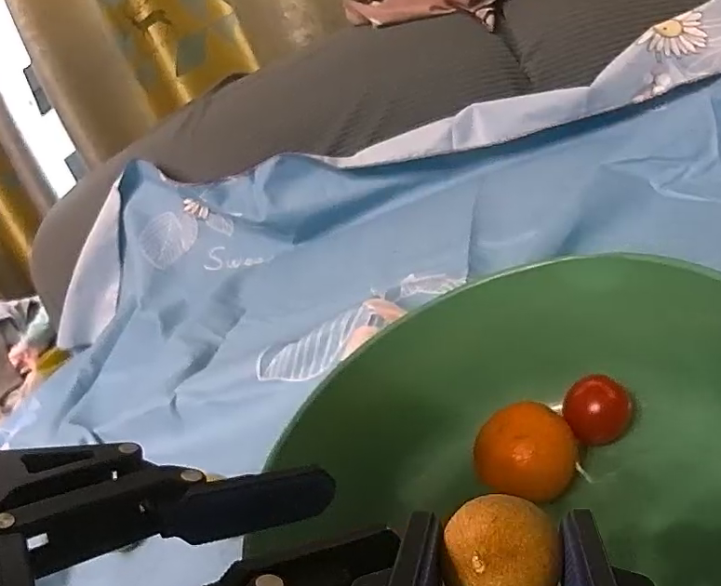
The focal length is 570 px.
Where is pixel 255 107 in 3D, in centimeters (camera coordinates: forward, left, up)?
(66.4, 13.4, 22.3)

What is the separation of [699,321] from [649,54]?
1.249ft

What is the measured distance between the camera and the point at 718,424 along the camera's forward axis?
0.192m

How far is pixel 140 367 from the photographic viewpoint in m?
0.581

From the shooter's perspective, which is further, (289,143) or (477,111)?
(289,143)

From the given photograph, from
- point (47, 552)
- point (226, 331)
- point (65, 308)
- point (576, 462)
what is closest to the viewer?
point (47, 552)

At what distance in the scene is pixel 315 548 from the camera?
139mm

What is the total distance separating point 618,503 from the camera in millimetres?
202

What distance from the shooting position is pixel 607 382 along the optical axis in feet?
0.758

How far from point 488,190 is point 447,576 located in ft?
1.491

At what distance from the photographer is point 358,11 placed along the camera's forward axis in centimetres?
64.5

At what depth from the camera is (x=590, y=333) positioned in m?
0.238

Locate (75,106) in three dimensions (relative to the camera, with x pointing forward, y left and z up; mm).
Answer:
(1033, 598, 390)

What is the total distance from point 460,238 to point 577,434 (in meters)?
0.250

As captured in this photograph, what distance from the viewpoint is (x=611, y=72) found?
47.7 cm

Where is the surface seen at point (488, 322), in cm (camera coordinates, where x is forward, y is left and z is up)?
(25.5, -5.8, -1.3)

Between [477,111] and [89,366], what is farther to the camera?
[89,366]

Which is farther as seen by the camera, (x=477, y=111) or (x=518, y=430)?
(x=477, y=111)

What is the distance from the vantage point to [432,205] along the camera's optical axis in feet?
1.833

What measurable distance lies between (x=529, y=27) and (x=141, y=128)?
0.868m

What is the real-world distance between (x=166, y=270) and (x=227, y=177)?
5.44 inches

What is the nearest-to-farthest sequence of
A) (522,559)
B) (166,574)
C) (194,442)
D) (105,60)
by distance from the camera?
(522,559)
(166,574)
(194,442)
(105,60)

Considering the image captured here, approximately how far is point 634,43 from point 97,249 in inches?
26.67
